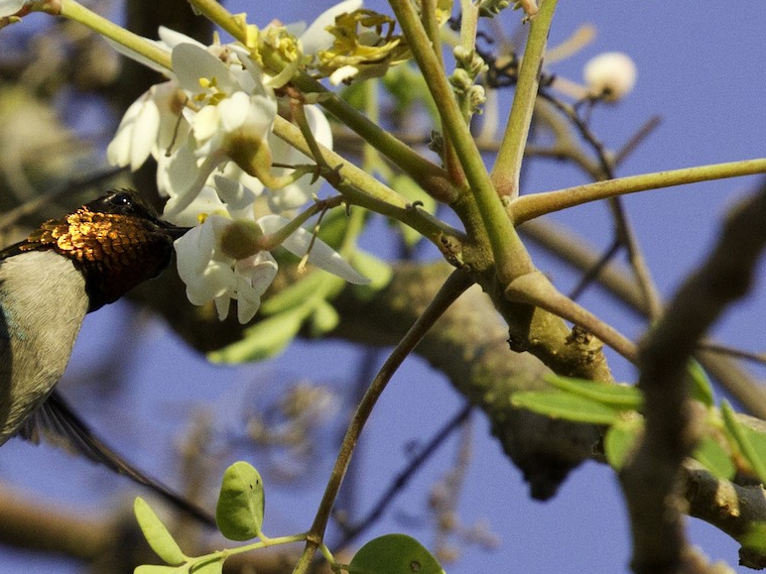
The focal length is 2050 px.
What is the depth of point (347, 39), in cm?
22.3
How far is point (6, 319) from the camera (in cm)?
31.0
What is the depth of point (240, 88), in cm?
22.0
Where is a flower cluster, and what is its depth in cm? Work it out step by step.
Pixel: (237, 156)
Opposite edges: (218, 314), (266, 29)
Apparent span = √((266 - 218)² + (314 - 29)²) = 289 px
Physical span ≈ 3.3 cm
Depth = focal length × physical span / apparent span = 2050 × 3.3 / 289 = 23.4 cm
